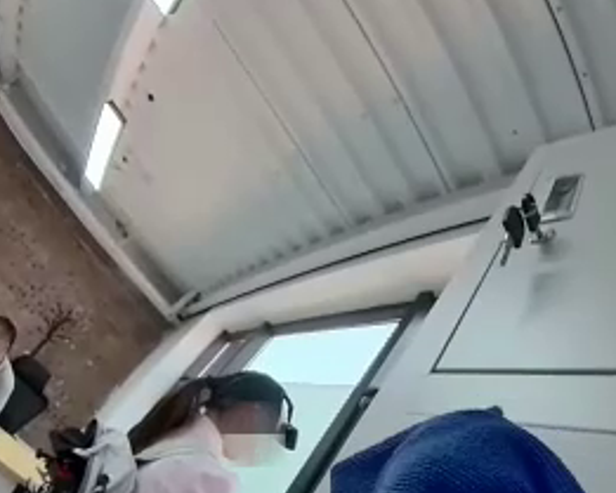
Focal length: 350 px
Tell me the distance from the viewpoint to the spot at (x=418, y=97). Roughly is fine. 5 ft
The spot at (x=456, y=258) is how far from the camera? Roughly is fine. 5 ft
